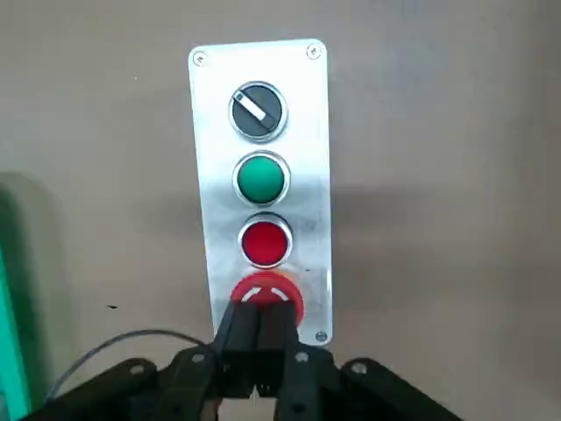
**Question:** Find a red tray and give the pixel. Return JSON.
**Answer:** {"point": null}

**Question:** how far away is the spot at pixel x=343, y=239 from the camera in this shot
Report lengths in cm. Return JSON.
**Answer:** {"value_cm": 25.4}

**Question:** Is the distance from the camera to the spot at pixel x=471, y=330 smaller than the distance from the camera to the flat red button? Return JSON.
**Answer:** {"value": false}

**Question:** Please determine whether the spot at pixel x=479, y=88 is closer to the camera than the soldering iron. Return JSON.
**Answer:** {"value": null}

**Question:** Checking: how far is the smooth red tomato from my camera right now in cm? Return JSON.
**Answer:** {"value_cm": null}

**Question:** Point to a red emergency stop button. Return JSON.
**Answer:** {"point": [270, 290]}

